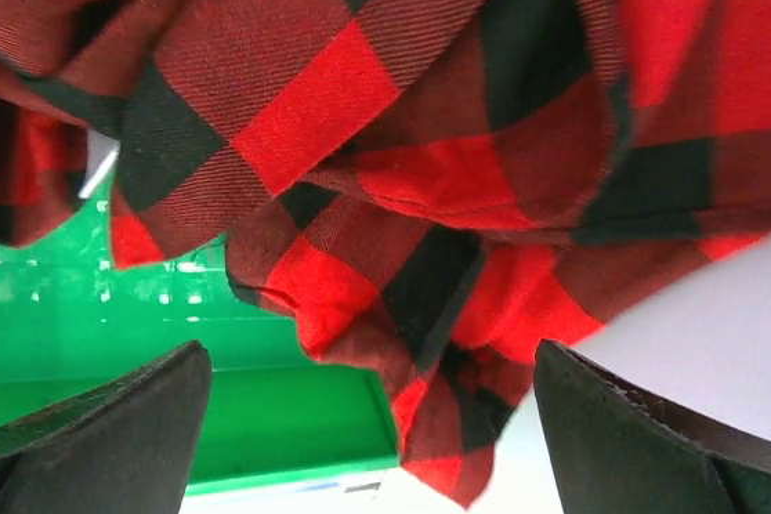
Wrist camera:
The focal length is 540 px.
For a narrow frame that holds only half the photo, left or right, which half should go in so the part of the green tray at (44,324) is excluded? -> right
After turning this image 90 degrees to the left, is the green tray at (44,324) in the bottom or top half? -> bottom
